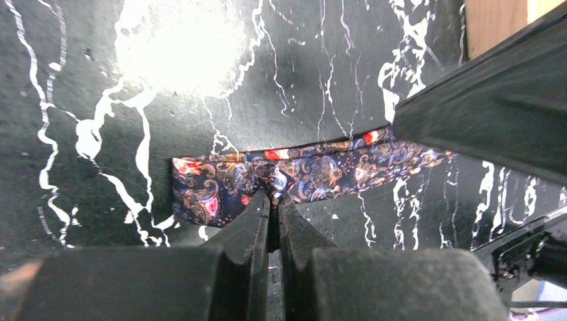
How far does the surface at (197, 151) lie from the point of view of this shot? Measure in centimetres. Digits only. 17.9
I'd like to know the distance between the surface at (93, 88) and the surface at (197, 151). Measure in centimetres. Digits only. 6.4
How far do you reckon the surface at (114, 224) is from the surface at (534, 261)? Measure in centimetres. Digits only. 50.9
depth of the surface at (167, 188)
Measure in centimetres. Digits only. 17.5
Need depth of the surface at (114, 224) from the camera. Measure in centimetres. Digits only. 16.5
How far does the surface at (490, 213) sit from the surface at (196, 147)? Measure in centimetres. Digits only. 35.3
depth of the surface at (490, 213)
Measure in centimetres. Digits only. 34.2
